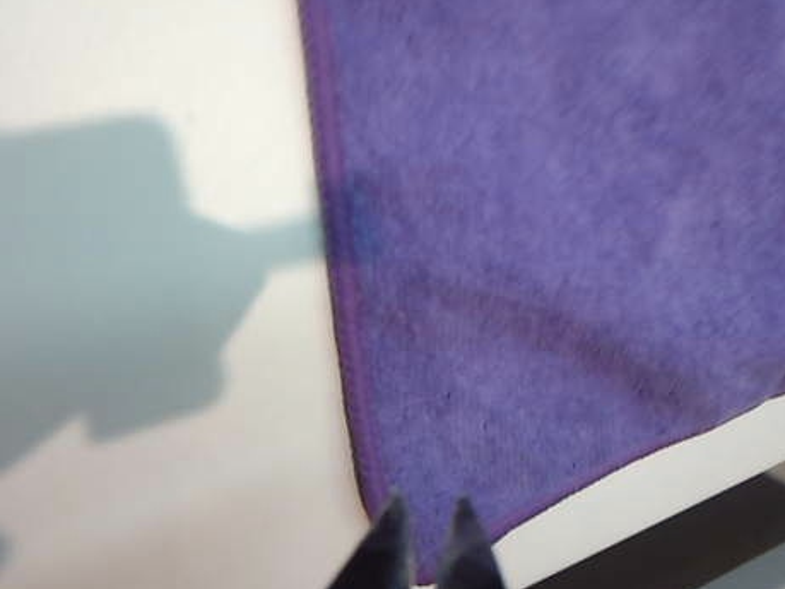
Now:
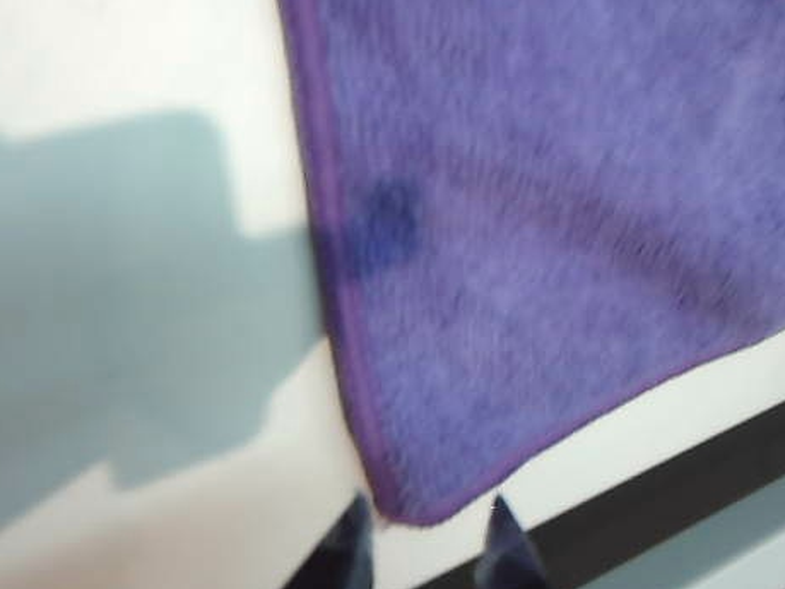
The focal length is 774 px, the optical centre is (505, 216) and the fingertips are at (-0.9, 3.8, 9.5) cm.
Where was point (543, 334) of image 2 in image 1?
[520, 422]
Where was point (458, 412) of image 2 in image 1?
[451, 488]
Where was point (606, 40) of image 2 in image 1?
[561, 192]
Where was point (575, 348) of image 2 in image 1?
[549, 434]
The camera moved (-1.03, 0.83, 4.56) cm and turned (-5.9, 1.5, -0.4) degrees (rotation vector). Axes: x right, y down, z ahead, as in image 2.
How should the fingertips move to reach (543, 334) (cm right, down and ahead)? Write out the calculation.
Match in image 1: (520, 422)
Lens distortion: small
Without the rotation = (520, 422) rotated by (5.9, -1.5, 0.4) degrees = (498, 339)
Parallax in x = 498 - 543 = -45 px
Pixels from centre = 498 - 505 = -7 px
Depth = (focal length · move right - pixels from centre · move ahead) / parallax = (774 · (-1.03) - (-7) · 4.56) / (-45) = (-797.22 - (-31.92)) / (-45) = -765.3 / (-45) = 17.0 cm
Right of the camera = (x - centre x) · depth / focal length = (543 - 505) · 17.0 / 774 = 0.8 cm
Down from the camera = (y - centre y) · depth / focal length = (334 - 216) · 17.0 / 774 = 2.6 cm
Offset = (right, down, depth) - fingertips = (0.8, 2.6, 17.0) - (-0.9, 3.8, 9.5) = (1.7, -1.2, 7.5) cm
If I closed now, would that point be between the fingertips? no
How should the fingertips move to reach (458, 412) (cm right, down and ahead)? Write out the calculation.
Match in image 1: (451, 488)
Lens distortion: small
Without the rotation = (451, 488) rotated by (5.9, -1.5, 0.4) degrees = (431, 401)
Parallax in x = 431 - 458 = -27 px
Pixels from centre = 431 - 505 = -74 px
Depth = (focal length · move right - pixels from centre · move ahead) / parallax = (774 · (-1.03) - (-74) · 4.56) / (-27) = (-797.22 - (-337.44)) / (-27) = -459.78 / (-27) = 17.0 cm
Right of the camera = (x - centre x) · depth / focal length = (458 - 505) · 17.0 / 774 = -1.0 cm
Down from the camera = (y - centre y) · depth / focal length = (412 - 216) · 17.0 / 774 = 4.3 cm
Offset = (right, down, depth) - fingertips = (-1.0, 4.3, 17.0) - (-0.9, 3.8, 9.5) = (-0.1, 0.5, 7.5) cm
If I closed now, would that point be between the fingertips? no
